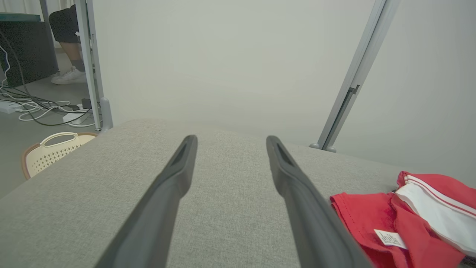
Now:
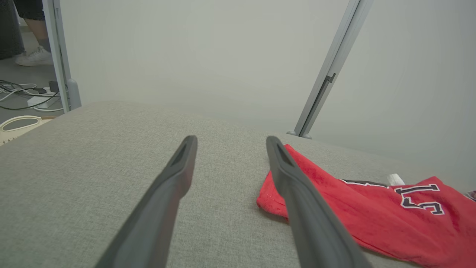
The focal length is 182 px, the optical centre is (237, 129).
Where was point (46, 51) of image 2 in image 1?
[78, 71]
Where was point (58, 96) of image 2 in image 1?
[90, 112]
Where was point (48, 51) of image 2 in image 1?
[80, 71]
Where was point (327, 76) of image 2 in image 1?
[350, 88]
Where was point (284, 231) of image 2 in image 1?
hidden
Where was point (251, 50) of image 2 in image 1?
[272, 65]
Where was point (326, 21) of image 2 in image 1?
[348, 34]
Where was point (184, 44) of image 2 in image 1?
[208, 63]
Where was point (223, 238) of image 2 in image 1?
[264, 256]
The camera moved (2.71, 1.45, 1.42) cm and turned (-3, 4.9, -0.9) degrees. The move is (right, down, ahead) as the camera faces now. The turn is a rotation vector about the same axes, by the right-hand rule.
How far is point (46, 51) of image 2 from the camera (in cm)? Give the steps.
Match in image 1: (78, 71)
Lens distortion: too large to triangulate
Depth ≈ 142.9 cm
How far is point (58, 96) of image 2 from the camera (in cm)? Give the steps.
Match in image 1: (90, 112)
Lens distortion: too large to triangulate
Depth ≈ 103.3 cm
